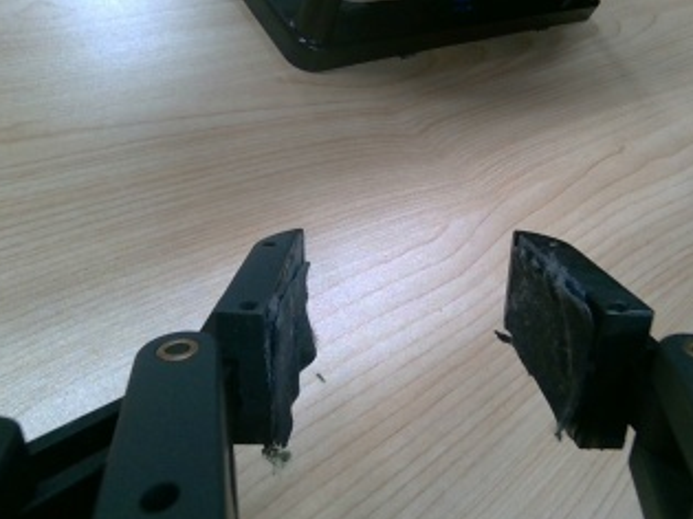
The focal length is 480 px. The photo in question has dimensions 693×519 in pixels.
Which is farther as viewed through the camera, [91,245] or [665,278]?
[665,278]

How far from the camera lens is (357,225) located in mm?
191

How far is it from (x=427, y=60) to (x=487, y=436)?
0.197 metres

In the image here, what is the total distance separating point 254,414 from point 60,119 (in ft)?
0.486

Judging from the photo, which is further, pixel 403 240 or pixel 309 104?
pixel 309 104

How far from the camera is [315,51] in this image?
217mm

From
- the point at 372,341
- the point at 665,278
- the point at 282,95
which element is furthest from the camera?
the point at 665,278

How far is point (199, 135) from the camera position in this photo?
187 mm

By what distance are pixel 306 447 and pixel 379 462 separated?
0.078 feet

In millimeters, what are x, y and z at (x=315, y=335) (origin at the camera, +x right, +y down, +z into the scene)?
(-10, 26, 163)

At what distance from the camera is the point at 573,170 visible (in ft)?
0.840

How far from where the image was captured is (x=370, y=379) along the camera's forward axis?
162 mm

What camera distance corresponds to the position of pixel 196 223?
169 millimetres

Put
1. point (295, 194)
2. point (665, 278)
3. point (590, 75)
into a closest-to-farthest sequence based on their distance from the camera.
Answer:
point (295, 194)
point (665, 278)
point (590, 75)

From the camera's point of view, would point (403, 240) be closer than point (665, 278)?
Yes

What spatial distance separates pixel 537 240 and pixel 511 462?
0.102 meters

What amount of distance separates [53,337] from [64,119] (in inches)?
3.22

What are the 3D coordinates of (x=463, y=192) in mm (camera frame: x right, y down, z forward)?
(54, -31, 220)

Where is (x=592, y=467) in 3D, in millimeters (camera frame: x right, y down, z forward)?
(91, 77, 173)

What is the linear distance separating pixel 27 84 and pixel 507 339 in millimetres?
203

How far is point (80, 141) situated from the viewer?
0.557 feet

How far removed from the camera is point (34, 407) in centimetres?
12.8

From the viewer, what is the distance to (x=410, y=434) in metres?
0.157
